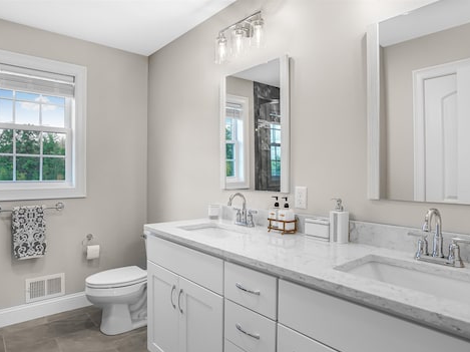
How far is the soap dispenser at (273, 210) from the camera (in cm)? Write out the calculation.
Opposite edges: (276, 195), (270, 229)
True size: about 20.3 cm
Apparent size = sqrt((276 - 270)^2 + (229 - 195)^2) = 35 px
Focal length: about 330 px
Distance from the camera = focal length * true size / apparent size = 330 * 20.3 / 35 = 191.4 cm
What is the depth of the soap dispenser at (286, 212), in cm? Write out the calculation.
Opposite edges: (282, 196), (292, 233)
True size: about 21.7 cm
Apparent size = sqrt((292 - 282)^2 + (233 - 196)^2) = 38 px
Distance from the camera = focal length * true size / apparent size = 330 * 21.7 / 38 = 188.4 cm
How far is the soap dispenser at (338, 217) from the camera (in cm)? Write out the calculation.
Opposite edges: (339, 198), (339, 243)
True size: about 22.5 cm
Apparent size = 243 - 198 = 45 px
Distance from the camera = focal length * true size / apparent size = 330 * 22.5 / 45 = 165.0 cm
